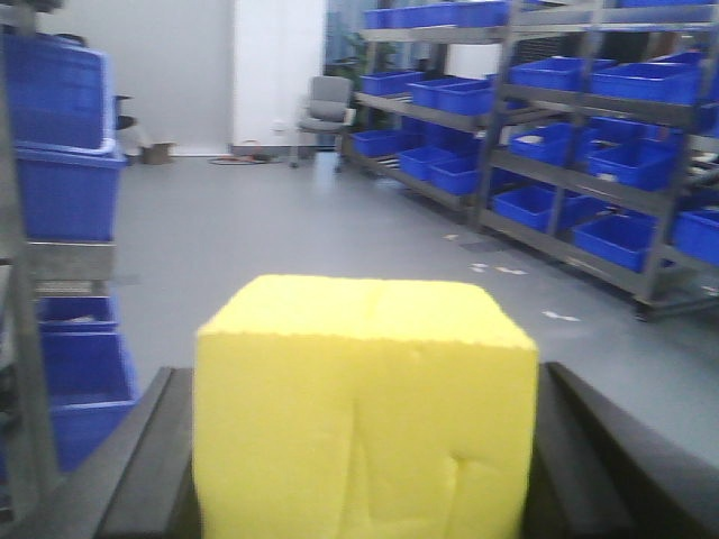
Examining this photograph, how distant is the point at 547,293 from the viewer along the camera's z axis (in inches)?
108.17

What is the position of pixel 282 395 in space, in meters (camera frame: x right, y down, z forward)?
(-0.011, 0.020, 0.076)

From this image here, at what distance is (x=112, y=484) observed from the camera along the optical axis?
76mm

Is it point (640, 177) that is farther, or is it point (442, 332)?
point (640, 177)

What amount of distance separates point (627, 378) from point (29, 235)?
202.8 centimetres

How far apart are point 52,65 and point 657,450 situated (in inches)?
50.06

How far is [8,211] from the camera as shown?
750 mm

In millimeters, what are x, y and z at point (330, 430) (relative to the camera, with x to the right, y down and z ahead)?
(-4, 25, 76)

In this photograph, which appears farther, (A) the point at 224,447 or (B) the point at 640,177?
(B) the point at 640,177

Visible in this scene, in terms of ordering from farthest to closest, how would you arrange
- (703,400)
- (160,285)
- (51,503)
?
(160,285), (703,400), (51,503)

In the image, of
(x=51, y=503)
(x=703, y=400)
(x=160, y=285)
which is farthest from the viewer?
(x=160, y=285)

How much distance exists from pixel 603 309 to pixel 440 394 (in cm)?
278.7

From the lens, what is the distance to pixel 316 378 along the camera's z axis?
76mm

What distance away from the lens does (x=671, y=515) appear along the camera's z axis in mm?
67

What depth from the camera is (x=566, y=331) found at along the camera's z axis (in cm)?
240.4

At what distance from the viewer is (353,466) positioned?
78 mm

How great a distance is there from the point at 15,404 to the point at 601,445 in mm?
980

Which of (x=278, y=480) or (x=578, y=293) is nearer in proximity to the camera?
(x=278, y=480)

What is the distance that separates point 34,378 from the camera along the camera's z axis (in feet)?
2.872

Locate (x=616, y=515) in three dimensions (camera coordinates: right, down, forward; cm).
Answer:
(3.4, 3.6, 7.5)

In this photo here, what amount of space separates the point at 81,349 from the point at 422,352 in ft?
5.253

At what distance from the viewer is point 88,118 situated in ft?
3.384
